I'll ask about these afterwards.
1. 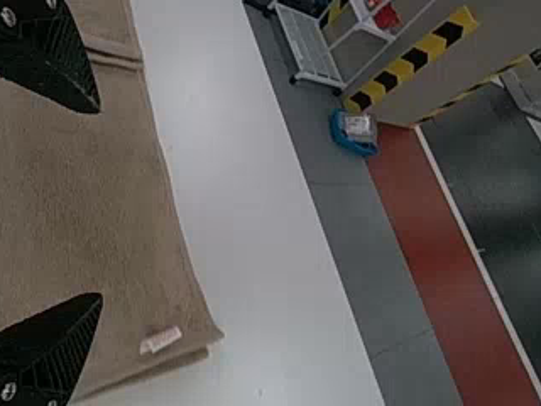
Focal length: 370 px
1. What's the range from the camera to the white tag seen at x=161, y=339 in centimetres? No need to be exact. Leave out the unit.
27
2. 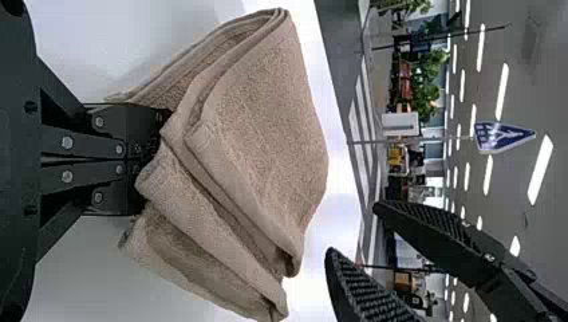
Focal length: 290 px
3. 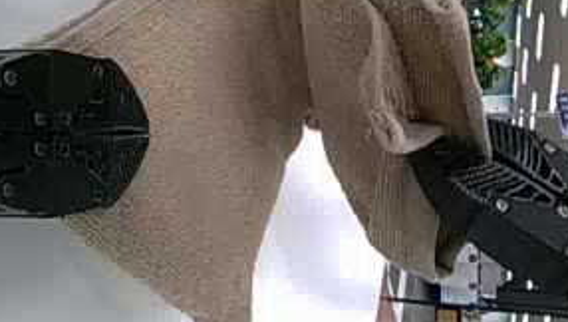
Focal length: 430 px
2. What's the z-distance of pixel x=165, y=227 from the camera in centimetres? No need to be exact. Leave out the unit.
21
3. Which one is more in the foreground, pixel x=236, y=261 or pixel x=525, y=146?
pixel x=525, y=146
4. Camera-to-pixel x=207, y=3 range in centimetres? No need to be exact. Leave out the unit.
20
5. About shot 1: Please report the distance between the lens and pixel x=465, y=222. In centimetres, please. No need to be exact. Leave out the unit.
281
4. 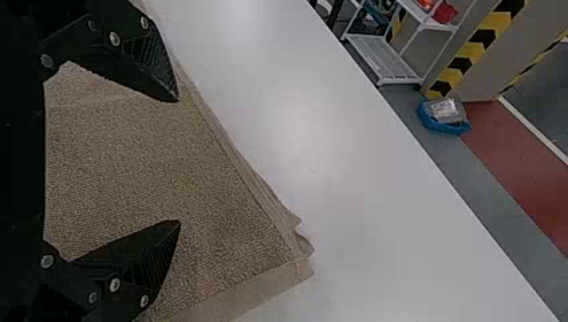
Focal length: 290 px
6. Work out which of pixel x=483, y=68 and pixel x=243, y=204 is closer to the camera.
pixel x=243, y=204
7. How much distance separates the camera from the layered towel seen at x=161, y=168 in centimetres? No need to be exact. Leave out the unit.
22
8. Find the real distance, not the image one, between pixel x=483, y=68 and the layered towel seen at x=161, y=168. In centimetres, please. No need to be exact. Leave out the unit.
233
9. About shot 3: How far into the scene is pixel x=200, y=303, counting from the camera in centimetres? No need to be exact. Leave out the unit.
22
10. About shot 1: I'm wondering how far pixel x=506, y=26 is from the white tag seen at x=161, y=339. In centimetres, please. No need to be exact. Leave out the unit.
237
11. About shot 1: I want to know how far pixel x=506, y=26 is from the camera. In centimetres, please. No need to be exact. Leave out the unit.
197
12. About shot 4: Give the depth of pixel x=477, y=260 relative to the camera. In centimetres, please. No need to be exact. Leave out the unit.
27
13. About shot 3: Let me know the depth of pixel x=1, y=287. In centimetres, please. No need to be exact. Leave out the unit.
15
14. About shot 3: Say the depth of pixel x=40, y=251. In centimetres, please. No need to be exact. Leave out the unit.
17
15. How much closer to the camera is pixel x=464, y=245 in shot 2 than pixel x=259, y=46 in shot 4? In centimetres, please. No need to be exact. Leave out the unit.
23
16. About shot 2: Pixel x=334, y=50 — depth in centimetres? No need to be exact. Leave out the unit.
335
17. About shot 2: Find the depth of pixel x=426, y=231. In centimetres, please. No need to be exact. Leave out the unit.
18
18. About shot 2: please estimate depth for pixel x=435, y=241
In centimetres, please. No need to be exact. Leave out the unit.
17
